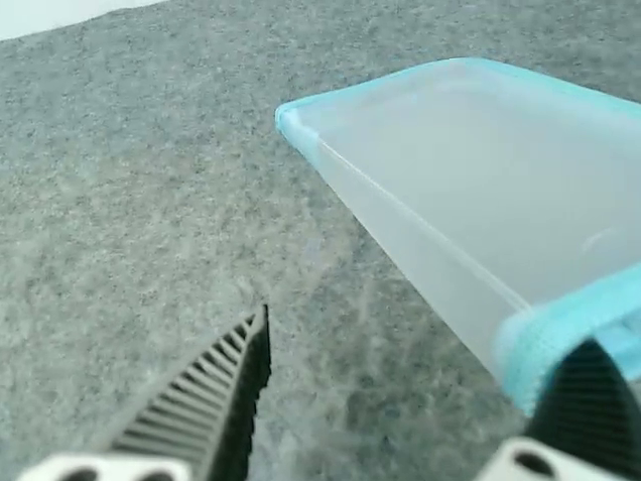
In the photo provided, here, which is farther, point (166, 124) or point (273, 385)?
point (166, 124)

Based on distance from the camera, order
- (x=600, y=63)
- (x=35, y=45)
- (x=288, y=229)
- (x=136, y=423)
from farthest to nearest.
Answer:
(x=35, y=45), (x=600, y=63), (x=288, y=229), (x=136, y=423)

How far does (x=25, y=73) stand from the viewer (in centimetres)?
37.2

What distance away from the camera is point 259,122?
304 millimetres

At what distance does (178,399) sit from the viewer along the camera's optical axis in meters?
0.089

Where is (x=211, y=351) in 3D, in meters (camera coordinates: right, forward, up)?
(-0.025, 0.105, -0.026)

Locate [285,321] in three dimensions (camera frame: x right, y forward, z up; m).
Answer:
(-0.017, 0.225, -0.040)

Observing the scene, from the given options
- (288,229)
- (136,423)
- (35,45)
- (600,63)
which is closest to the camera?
(136,423)

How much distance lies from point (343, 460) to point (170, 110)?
0.836 feet

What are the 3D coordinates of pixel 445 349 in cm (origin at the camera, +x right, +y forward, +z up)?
(5.7, 20.8, -5.0)

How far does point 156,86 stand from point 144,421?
1.014 feet

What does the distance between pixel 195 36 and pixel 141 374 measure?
272mm

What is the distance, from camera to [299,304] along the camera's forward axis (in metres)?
0.229

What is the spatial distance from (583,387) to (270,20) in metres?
0.355

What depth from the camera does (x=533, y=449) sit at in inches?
2.70

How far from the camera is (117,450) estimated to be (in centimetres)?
7.7

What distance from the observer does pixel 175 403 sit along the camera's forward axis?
0.089m

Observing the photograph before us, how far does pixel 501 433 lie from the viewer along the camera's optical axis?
0.614 feet

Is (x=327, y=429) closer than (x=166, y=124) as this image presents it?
Yes

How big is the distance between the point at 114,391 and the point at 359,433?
4.63 inches

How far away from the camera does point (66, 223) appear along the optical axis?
0.912ft

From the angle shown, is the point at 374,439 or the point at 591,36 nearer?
the point at 374,439

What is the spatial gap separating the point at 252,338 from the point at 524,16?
1.076ft
